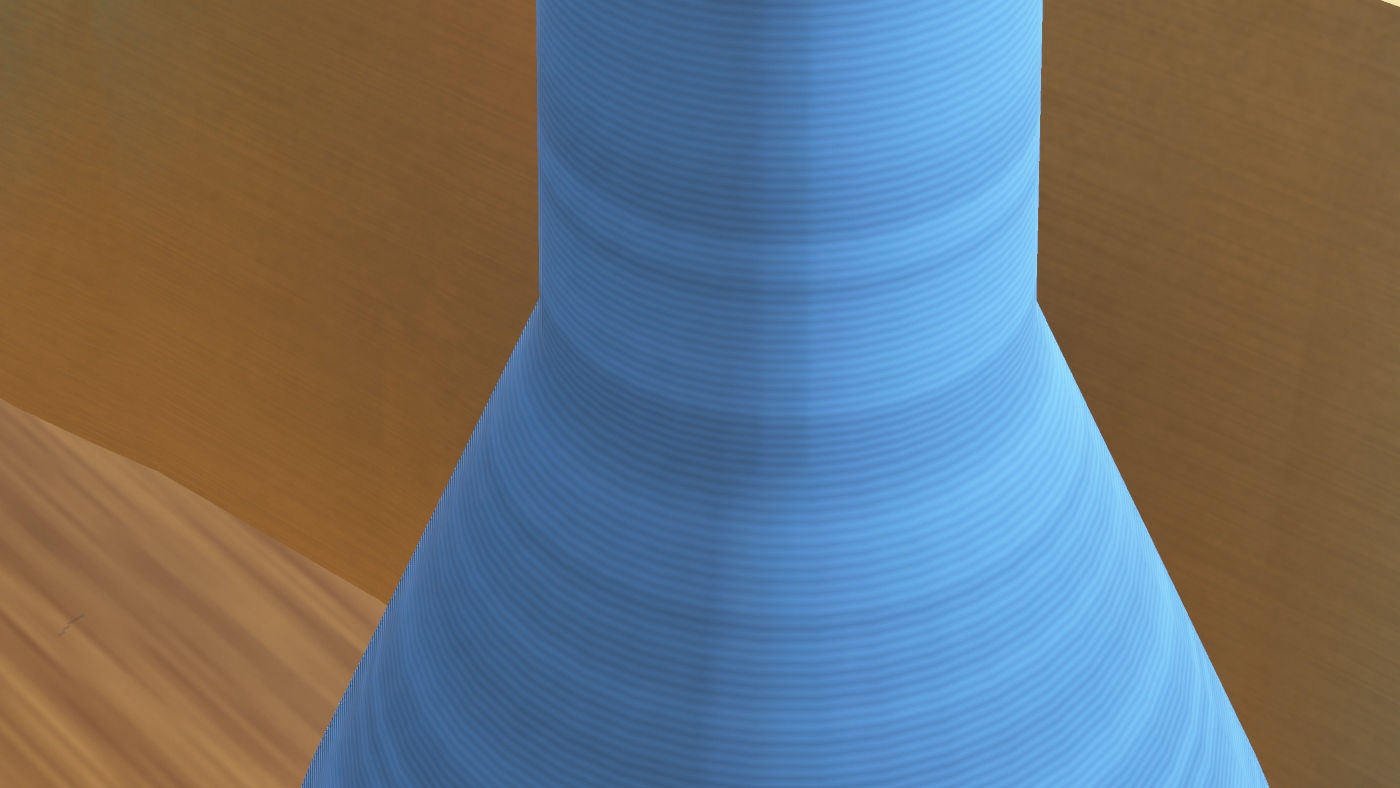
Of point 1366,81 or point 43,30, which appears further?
point 43,30

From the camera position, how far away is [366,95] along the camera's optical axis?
395 millimetres

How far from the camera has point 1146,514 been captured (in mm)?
339

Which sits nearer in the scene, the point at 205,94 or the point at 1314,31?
the point at 1314,31

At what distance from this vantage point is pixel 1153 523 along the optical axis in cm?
33.9

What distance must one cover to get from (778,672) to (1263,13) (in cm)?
13.7

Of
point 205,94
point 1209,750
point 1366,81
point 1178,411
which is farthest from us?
point 205,94

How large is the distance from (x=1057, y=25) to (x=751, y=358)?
149 millimetres

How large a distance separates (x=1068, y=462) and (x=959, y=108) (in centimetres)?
3.2

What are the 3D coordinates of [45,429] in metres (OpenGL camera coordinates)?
(-0.123, -0.007, -0.557)

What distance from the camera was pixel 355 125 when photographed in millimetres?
400

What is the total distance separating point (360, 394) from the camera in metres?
0.430

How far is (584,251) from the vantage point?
17.7 centimetres

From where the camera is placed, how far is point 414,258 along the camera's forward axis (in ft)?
1.330

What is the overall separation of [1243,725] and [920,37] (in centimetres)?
19.8

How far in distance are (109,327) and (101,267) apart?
0.038 ft

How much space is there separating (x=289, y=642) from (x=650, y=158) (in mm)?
354

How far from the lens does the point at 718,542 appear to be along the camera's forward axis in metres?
0.180

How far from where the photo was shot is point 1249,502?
0.328 meters

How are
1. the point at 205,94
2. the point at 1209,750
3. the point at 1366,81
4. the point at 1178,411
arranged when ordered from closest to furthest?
the point at 1209,750
the point at 1366,81
the point at 1178,411
the point at 205,94

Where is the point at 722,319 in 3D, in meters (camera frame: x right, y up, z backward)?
(0.001, 0.004, -0.173)

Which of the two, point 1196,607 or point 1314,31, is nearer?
point 1314,31

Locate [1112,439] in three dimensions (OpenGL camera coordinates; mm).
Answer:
(47, -5, -337)
